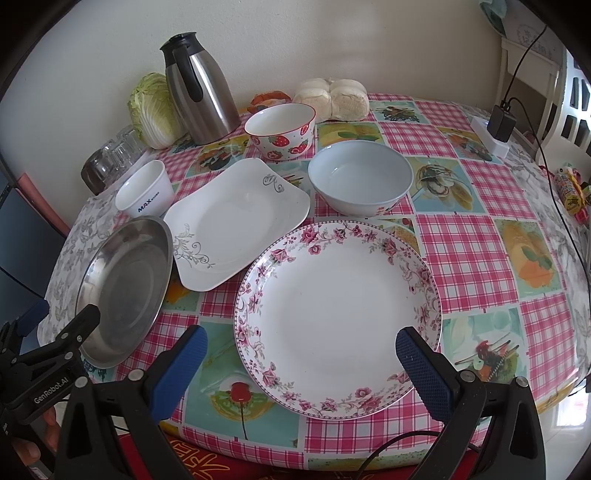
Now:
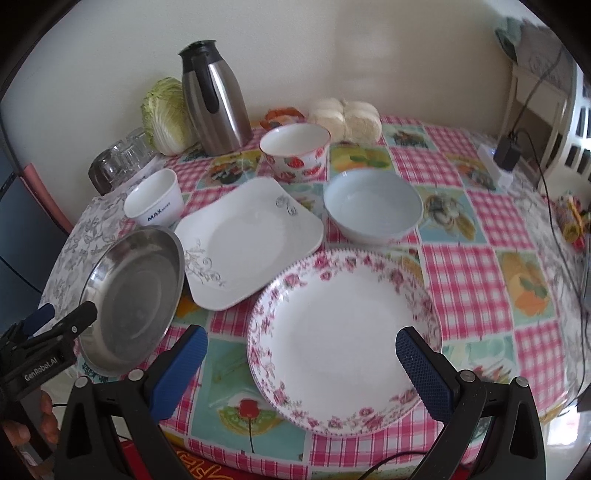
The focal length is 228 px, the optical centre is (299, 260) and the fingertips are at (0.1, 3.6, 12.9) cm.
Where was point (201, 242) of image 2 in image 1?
[190, 227]
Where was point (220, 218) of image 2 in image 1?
[208, 202]
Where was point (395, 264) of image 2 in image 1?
[387, 233]
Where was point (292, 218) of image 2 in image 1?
[279, 195]
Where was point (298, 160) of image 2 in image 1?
[283, 138]
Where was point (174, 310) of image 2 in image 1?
[163, 295]
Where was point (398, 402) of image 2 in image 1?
[396, 381]
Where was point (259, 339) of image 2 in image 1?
[246, 318]
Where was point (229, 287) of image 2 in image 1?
[217, 269]
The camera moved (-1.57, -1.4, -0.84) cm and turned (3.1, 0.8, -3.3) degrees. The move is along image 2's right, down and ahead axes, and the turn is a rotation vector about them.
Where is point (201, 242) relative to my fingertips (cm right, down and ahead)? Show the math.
Same point in image 1: (190, 227)
Lens distortion: too large to triangulate
Estimated depth ≈ 28.9 cm
Right of the camera ≈ -13.4 cm
Down from the camera ≈ -2.4 cm
From the fingertips = (right, down, depth) − fingertips = (-13.4, -2.4, 28.9) − (0.1, 3.6, 12.9) = (-13.5, -6.0, 16.0) cm
Between the fingers? no
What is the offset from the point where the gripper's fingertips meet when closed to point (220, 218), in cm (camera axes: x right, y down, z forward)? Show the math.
Same point in image 1: (208, 202)
Lens distortion: too large to triangulate
Estimated depth ≈ 31.1 cm
Right of the camera ≈ -11.4 cm
Down from the camera ≈ -6.0 cm
From the fingertips = (right, down, depth) − fingertips = (-11.4, -6.0, 31.1) − (0.1, 3.6, 12.9) = (-11.5, -9.6, 18.2) cm
Between the fingers? no
